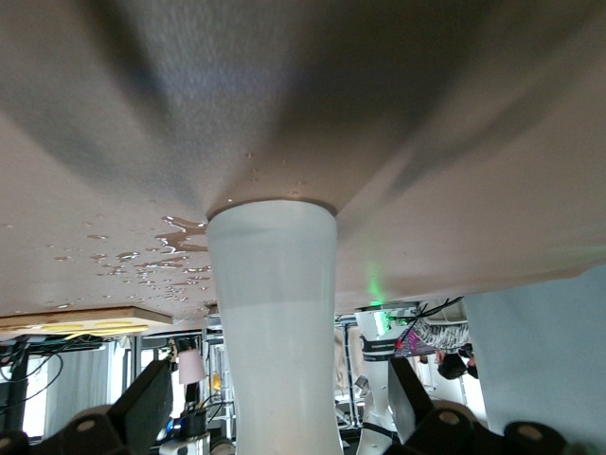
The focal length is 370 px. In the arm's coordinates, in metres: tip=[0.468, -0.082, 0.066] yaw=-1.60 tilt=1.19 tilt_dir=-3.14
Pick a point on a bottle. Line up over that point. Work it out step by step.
Bottle: pixel (276, 323)
Going straight down, the gripper lands at: (281, 362)
Gap right in the picture ~ 0.000 m
Gap up in the picture ~ 0.005 m
Picture right, in the arm's axes = (cos(yaw), sin(yaw)) = (cos(-1.60), sin(-1.60)) = (-0.029, -1.000)
Picture up, in the arm's axes = (-sin(yaw), cos(yaw)) = (1.000, -0.029)
Move = gap right * picture right + gap up * picture up = 0.000 * (-0.029, -1.000) + 0.005 * (1.000, -0.029) = (0.005, 0.000) m
Target = tip + move = (0.468, -0.082) + (0.005, 0.000) = (0.473, -0.082) m
Distance to move = sqrt(0.005**2 + 0.000**2) = 0.005 m
Lined up before the move (within 0.02 m)? 0.005 < 0.02, so yes
